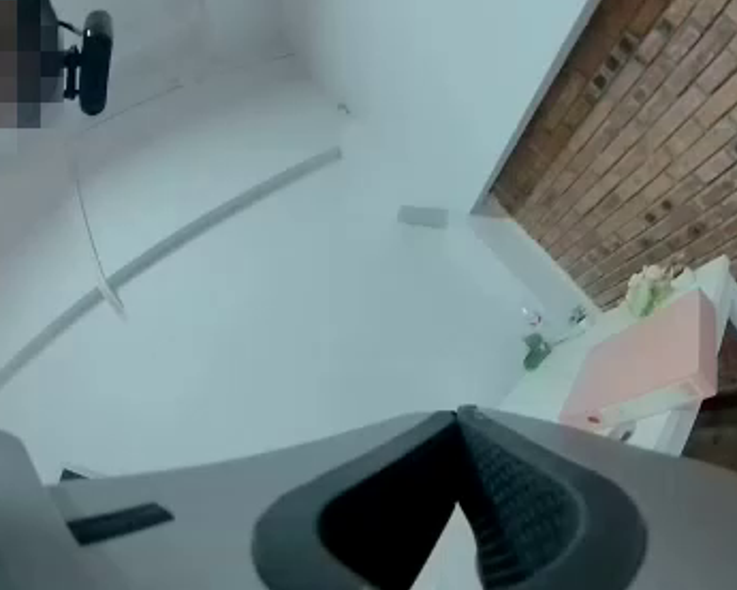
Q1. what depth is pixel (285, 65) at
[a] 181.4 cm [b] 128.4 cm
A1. a

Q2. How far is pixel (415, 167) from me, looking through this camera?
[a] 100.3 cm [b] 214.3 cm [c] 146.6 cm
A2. c

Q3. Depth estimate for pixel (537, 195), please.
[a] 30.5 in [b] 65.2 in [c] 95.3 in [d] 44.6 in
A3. d

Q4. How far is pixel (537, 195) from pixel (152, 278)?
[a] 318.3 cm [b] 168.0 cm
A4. b

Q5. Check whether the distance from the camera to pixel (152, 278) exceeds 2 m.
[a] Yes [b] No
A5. b

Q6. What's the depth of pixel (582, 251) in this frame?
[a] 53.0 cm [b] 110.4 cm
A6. b

